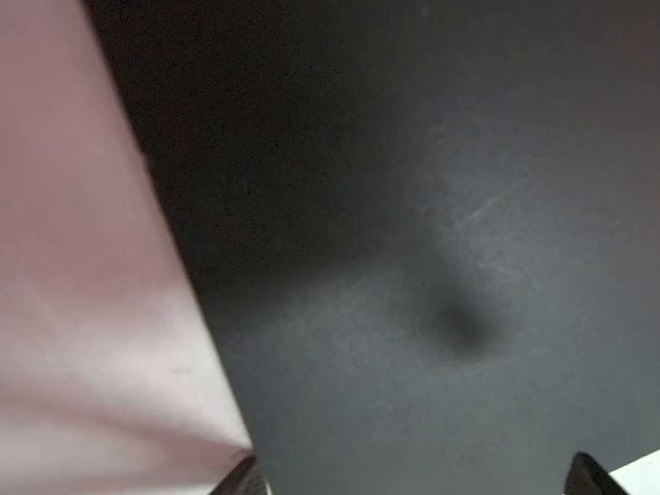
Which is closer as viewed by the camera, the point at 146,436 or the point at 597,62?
the point at 597,62

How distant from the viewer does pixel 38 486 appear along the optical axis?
0.287ft

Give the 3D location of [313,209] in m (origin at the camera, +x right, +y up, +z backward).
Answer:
(-0.002, 0.006, -0.065)

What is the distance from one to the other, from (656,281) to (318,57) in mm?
109

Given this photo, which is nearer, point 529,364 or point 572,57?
point 572,57

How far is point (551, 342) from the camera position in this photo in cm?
9.9

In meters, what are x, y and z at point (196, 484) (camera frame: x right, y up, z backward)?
(-0.032, -0.055, -0.099)

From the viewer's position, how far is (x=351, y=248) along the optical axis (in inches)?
2.80

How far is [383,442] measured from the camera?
0.109 metres

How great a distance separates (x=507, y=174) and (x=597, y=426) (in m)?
0.140

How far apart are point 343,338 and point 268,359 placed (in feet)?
0.052

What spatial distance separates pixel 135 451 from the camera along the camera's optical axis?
3.47 inches

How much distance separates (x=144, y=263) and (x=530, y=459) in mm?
160

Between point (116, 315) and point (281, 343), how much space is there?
0.028 metres

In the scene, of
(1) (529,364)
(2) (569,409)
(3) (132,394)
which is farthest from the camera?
(2) (569,409)

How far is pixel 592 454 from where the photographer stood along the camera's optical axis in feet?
0.519

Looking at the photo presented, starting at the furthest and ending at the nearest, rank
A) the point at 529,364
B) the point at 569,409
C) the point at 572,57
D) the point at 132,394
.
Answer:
the point at 569,409, the point at 529,364, the point at 132,394, the point at 572,57

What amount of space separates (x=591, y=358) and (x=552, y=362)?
0.017 metres

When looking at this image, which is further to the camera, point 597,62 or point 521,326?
point 521,326

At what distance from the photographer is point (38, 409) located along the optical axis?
7.7cm

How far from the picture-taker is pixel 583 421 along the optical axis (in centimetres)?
13.3

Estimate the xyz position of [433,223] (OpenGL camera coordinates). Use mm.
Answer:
(21, 4, -71)

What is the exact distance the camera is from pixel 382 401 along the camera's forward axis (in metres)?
0.098
